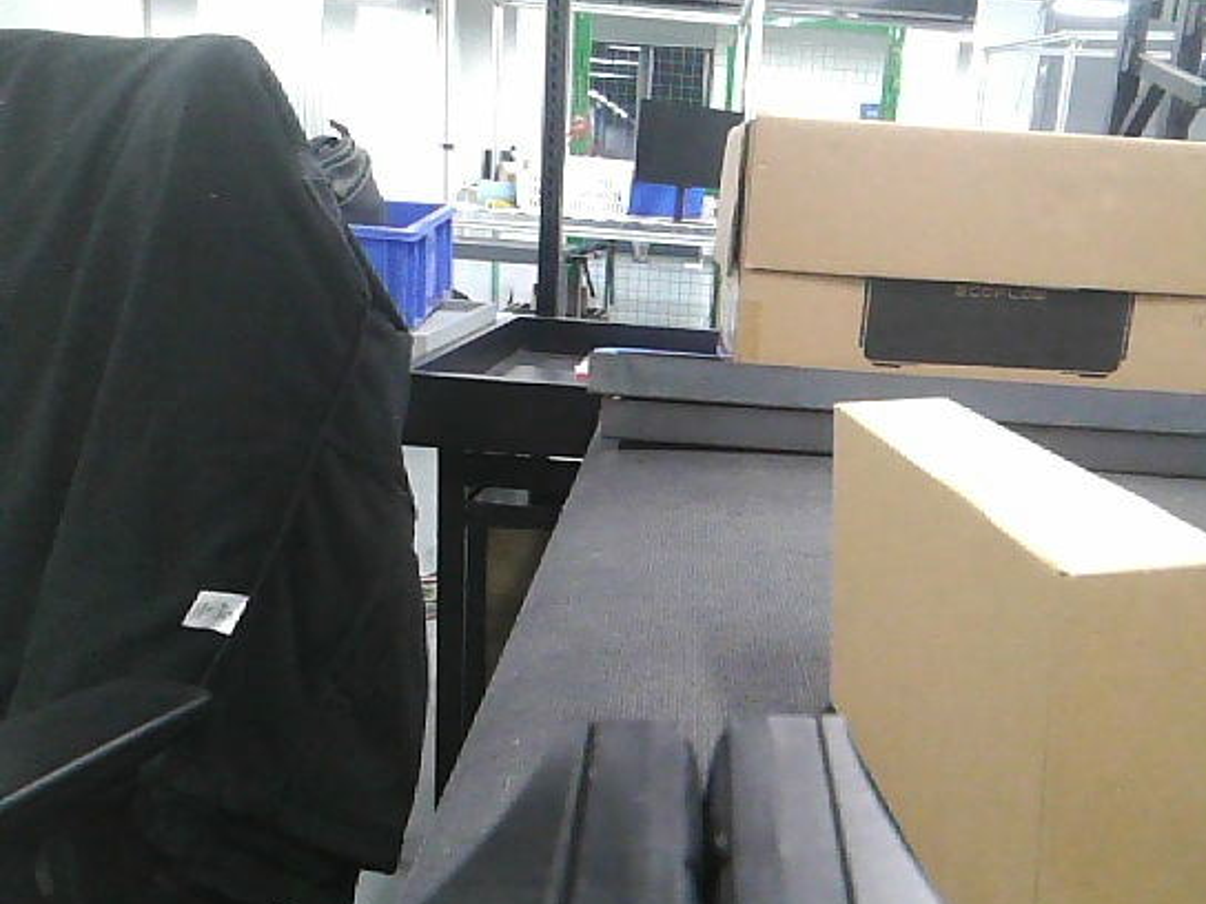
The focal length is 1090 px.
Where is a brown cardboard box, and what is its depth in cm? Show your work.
Pixel: (958, 253)
Endpoints: (985, 375), (1000, 134)
Span in pixels = sqrt((1000 - 985)^2 + (375 - 134)^2) = 241 px
True span ≈ 21.5 cm
Distance = focal length * true span / span in pixels = 1090 * 21.5 / 241 = 97.2 cm
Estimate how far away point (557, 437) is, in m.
1.447
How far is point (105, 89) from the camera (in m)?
0.869
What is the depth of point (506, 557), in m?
1.599
